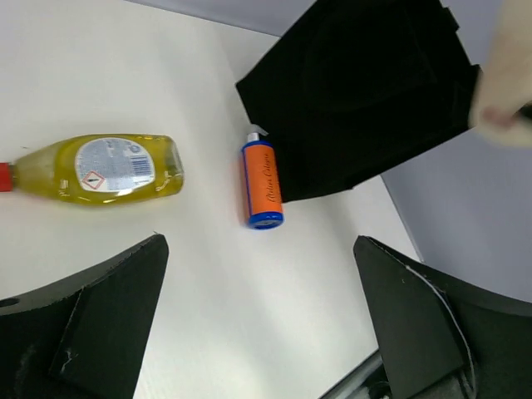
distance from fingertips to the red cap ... 12.4 inches
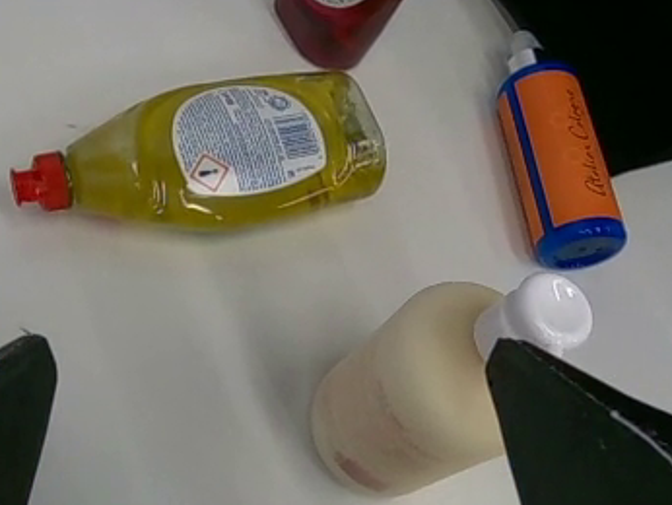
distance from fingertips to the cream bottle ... 6.9 inches
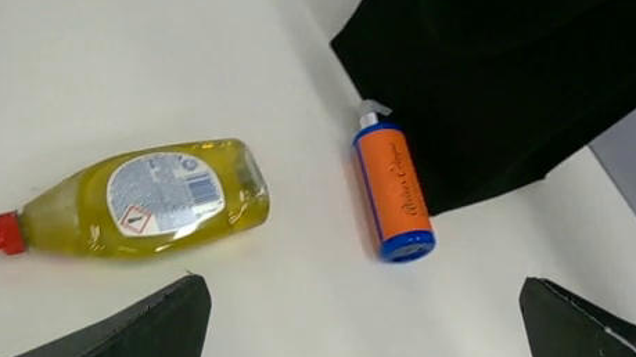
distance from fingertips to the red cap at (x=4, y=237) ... 12.9 inches
